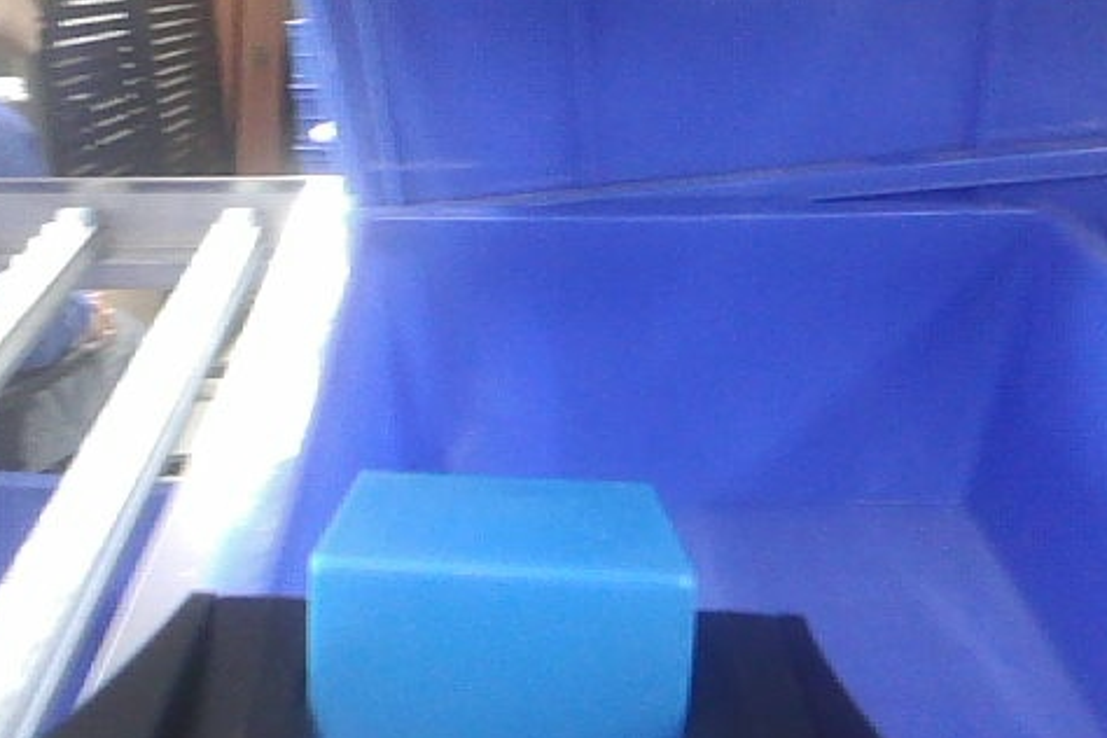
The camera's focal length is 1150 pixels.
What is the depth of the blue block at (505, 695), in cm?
10.5
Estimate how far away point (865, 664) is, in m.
0.52
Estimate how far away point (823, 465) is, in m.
0.61
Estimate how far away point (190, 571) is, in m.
0.32
